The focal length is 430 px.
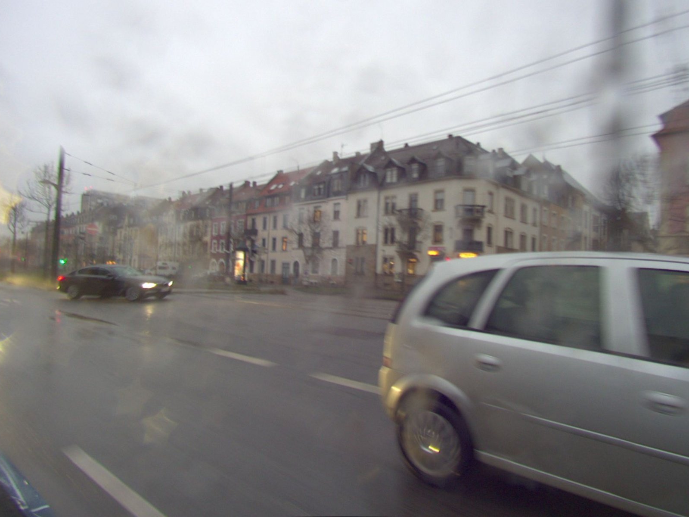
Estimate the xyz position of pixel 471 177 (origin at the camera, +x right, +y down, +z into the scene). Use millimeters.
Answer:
(12815, -7946, 43344)

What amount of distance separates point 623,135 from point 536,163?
70.2 m

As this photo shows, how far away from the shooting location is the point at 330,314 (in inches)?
560

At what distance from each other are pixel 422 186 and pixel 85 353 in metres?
34.7

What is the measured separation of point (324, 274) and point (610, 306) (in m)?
54.2

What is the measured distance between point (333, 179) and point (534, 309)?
53.6 m

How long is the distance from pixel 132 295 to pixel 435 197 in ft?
112

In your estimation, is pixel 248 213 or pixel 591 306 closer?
pixel 591 306

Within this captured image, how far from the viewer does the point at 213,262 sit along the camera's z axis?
77.7 m

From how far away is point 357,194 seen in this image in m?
53.1

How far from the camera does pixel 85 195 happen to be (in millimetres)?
22803

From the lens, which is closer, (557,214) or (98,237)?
(98,237)

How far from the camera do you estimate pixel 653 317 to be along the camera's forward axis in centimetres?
219

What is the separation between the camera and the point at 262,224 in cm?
6756

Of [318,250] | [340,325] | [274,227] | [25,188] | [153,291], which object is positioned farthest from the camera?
[274,227]

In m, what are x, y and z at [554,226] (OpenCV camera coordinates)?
(28.71, -4.21, 58.58)

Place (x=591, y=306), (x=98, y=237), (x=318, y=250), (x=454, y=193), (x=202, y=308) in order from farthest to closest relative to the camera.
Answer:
(x=318, y=250)
(x=454, y=193)
(x=98, y=237)
(x=202, y=308)
(x=591, y=306)

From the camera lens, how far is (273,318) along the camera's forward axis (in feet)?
42.2

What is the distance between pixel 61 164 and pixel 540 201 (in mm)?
49968

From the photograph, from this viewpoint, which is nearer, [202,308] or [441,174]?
[202,308]

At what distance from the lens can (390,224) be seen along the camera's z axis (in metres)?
49.2

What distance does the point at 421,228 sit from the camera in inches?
1819

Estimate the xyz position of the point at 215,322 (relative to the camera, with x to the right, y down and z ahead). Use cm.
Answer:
(-359, 172, 1195)
